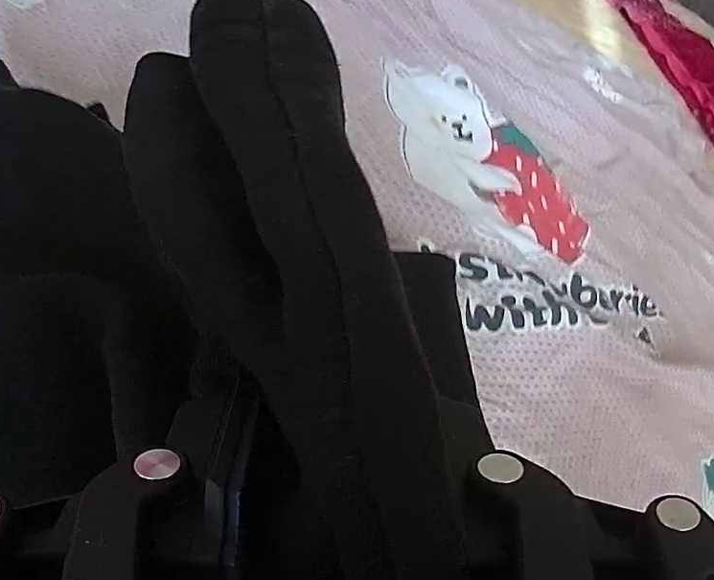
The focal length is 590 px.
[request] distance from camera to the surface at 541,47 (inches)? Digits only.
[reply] 21.2
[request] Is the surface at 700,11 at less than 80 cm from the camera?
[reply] No.
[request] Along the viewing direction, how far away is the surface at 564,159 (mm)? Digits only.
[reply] 417
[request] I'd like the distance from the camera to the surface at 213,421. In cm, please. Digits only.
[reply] 9.0
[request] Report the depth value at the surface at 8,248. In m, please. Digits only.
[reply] 0.132
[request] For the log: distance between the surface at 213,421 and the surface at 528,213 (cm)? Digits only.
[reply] 30.3
